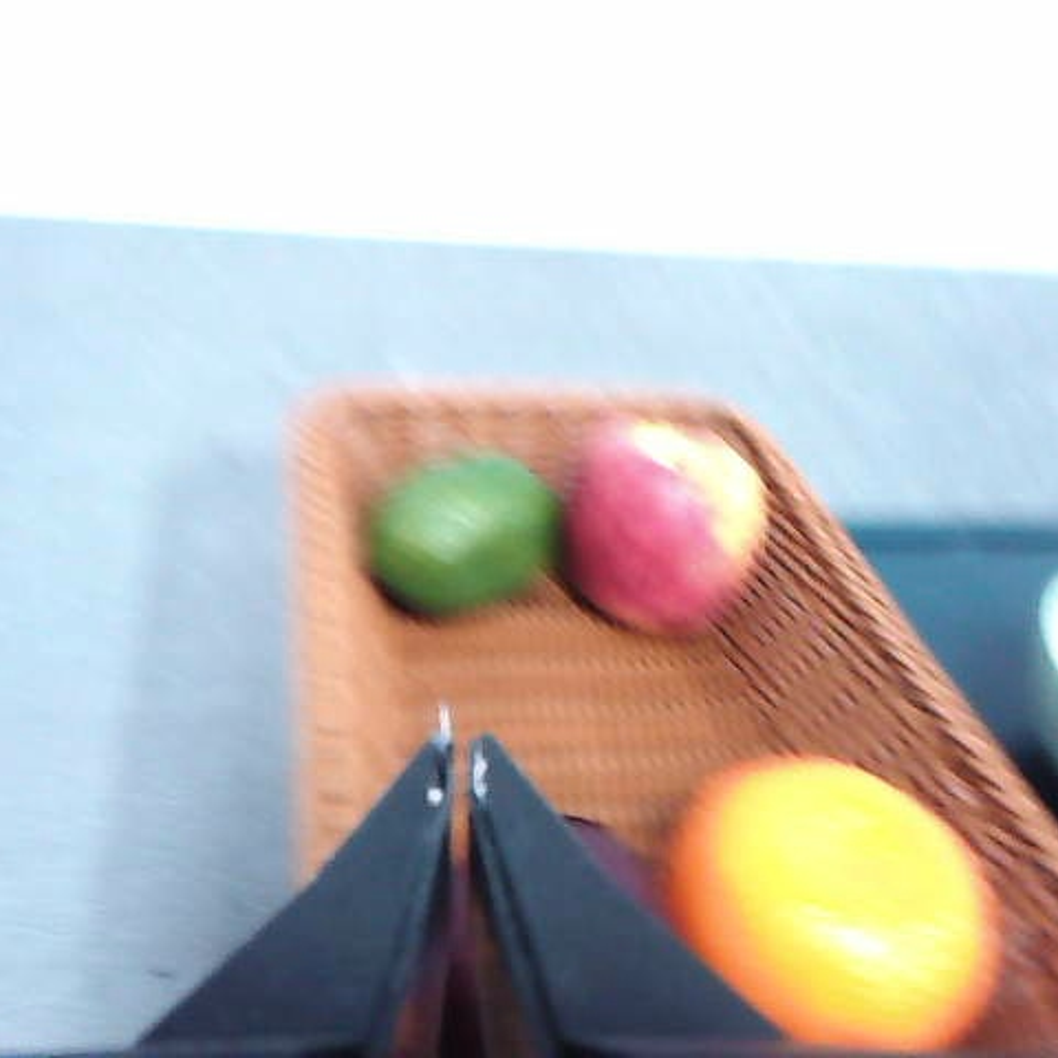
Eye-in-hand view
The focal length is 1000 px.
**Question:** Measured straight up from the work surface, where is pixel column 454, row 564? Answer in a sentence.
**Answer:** Its height is 49 millimetres.

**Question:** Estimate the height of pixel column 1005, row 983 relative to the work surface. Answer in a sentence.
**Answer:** Its height is 40 millimetres.

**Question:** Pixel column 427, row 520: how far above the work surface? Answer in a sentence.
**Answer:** Its height is 61 millimetres.

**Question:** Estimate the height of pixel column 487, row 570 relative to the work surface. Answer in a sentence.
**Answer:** It's 44 millimetres up.

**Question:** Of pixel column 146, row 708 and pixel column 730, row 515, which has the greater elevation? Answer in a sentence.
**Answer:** It's pixel column 730, row 515.

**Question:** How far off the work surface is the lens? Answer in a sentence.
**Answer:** The camera is at 273 millimetres.

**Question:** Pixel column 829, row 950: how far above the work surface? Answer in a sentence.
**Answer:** It's 66 millimetres up.

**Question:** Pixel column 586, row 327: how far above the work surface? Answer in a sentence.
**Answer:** It's 0 millimetres up.

